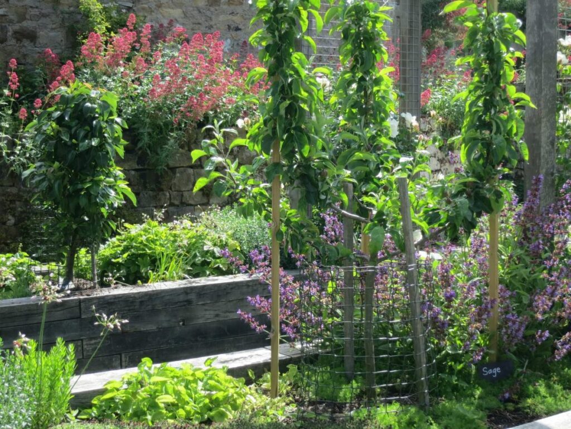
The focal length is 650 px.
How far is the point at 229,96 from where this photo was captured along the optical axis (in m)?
7.09

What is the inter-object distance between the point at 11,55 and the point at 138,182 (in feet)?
8.64

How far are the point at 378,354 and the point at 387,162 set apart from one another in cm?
114

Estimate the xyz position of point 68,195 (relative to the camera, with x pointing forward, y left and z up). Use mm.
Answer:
(4418, 1464, 126)

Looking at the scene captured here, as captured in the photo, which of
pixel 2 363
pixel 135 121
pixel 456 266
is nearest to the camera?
pixel 2 363

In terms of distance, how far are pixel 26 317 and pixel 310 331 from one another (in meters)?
1.84

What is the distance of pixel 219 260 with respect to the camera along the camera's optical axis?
510cm

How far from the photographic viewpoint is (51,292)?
329 cm

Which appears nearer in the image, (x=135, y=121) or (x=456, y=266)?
(x=456, y=266)

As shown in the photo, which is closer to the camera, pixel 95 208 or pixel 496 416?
pixel 496 416

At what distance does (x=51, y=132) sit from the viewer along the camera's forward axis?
14.5 feet

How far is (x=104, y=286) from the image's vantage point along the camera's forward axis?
487 centimetres

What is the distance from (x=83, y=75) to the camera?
23.0ft

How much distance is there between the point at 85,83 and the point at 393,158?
2108mm

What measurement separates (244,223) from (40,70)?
134 inches

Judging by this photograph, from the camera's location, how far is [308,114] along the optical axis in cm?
391

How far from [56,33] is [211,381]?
6.07 m

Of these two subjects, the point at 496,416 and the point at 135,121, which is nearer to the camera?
the point at 496,416

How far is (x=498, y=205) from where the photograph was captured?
12.6 feet

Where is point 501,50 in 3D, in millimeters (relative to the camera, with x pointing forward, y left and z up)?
(3781, -1250, 947)

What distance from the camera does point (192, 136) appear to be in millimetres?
6793

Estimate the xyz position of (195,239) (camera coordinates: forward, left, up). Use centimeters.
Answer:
(519, 72, -20)

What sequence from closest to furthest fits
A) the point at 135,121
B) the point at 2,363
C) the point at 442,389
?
the point at 2,363, the point at 442,389, the point at 135,121
